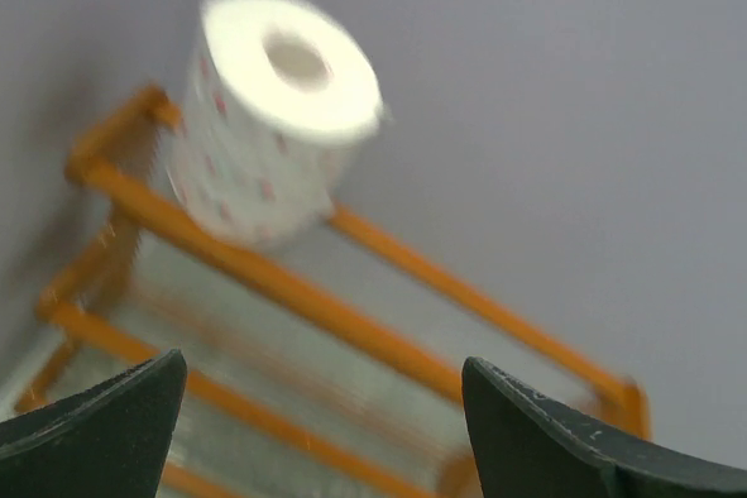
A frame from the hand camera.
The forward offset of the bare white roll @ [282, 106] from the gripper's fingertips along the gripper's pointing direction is 16.8 centimeters.
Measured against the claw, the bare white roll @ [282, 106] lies left.
